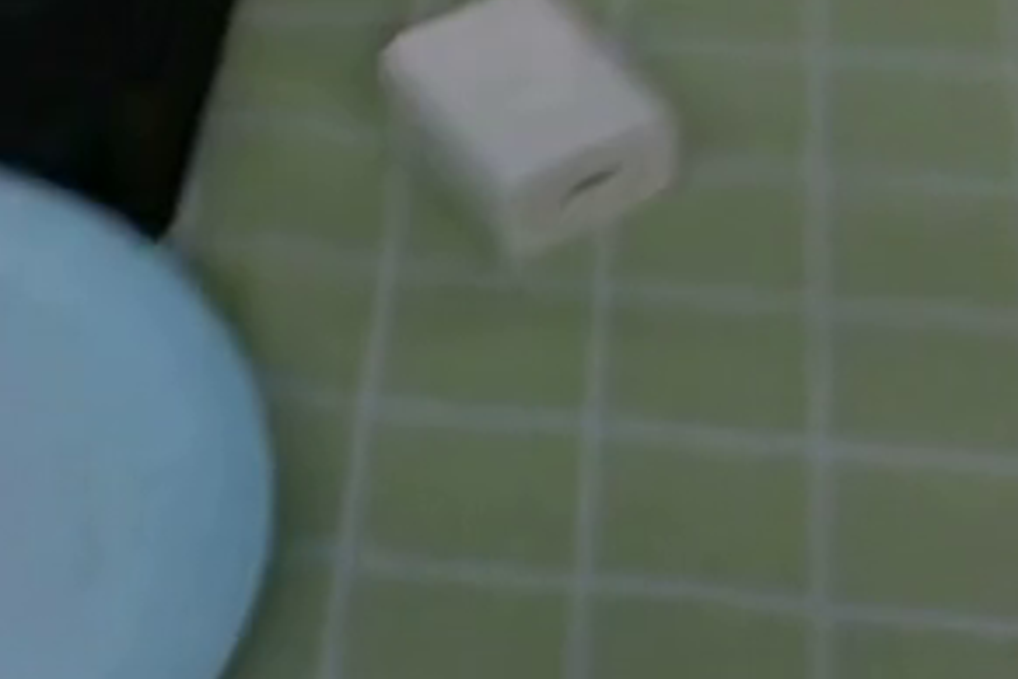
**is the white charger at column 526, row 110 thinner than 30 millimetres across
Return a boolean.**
False

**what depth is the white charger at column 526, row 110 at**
48.5 centimetres.

